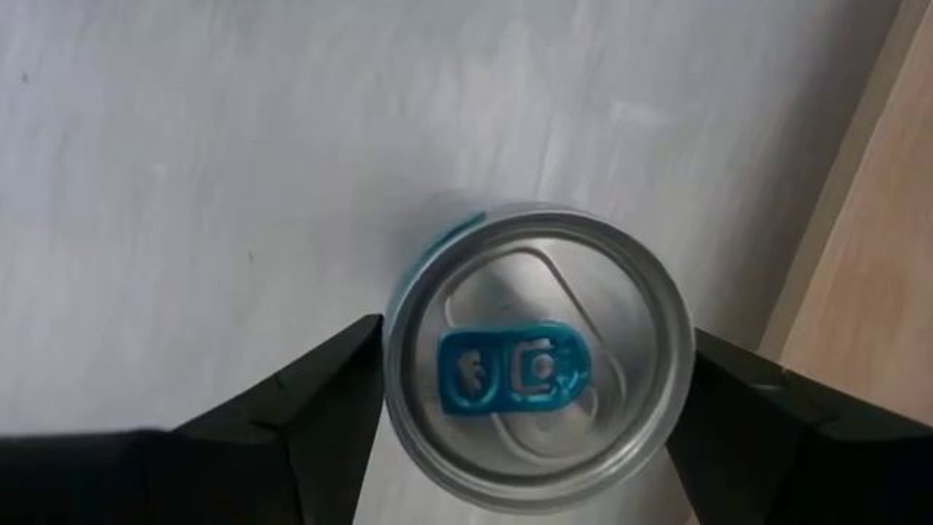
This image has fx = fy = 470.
Measured from the fingertips, the upright can seen at (535,362) is 1.0 in away.
